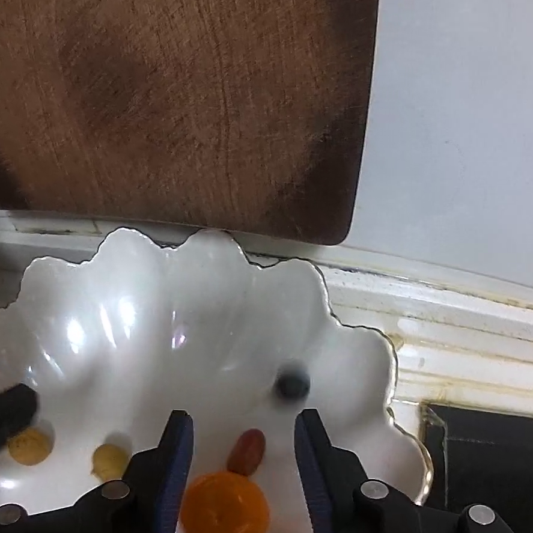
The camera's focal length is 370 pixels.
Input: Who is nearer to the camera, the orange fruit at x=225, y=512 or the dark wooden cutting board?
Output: The dark wooden cutting board
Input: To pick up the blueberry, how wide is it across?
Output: 2.2 centimeters
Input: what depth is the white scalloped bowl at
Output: 24.1 centimeters
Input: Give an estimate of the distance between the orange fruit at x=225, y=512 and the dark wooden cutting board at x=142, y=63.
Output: 20.0 centimeters
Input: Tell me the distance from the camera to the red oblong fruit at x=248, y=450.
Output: 19.3 centimeters
